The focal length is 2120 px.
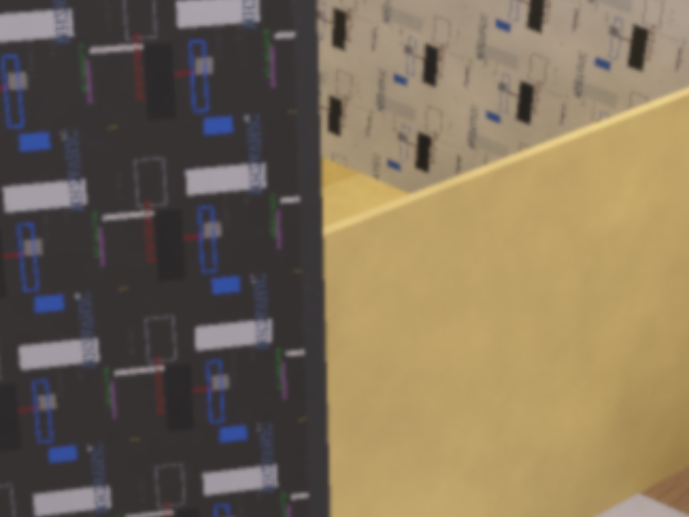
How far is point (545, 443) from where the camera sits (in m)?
1.036

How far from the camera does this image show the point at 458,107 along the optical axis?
1176 millimetres

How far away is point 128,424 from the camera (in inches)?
32.63

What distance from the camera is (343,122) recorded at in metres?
1.232

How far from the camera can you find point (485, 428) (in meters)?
1.002

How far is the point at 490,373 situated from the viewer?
0.990 metres

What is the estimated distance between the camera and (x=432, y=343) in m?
0.956
